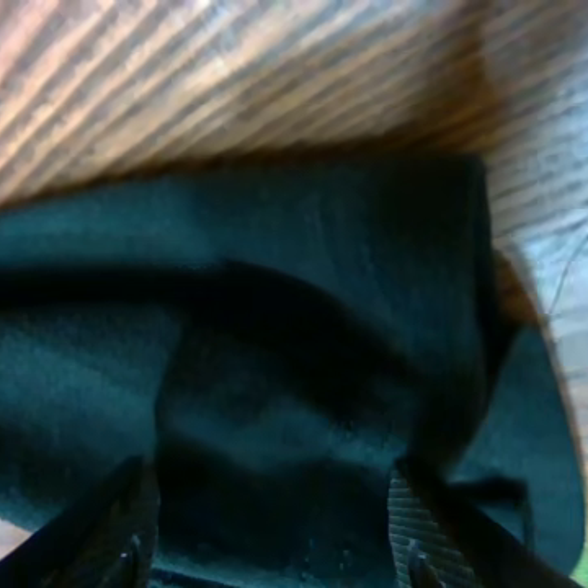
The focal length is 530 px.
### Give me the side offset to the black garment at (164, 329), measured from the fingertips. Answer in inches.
left 0.9

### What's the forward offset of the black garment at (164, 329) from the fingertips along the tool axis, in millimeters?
23

